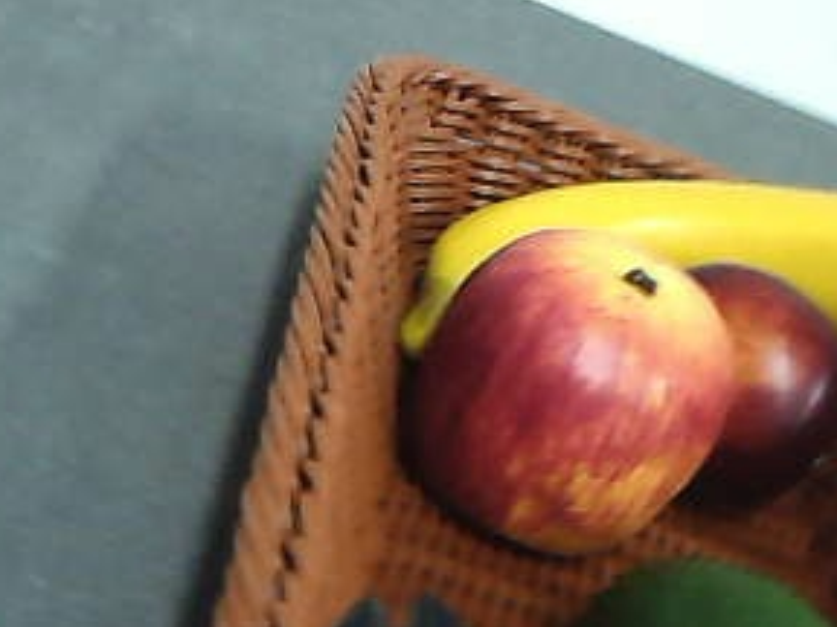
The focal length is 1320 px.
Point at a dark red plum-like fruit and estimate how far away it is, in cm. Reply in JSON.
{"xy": [783, 378], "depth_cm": 33.9}
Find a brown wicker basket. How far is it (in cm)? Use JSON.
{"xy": [324, 378], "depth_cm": 24.9}
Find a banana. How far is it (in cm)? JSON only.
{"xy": [815, 265], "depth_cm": 38.2}
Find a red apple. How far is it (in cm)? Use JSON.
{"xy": [573, 384], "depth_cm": 28.4}
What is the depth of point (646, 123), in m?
0.65
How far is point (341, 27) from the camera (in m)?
0.59
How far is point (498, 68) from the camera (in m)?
0.63
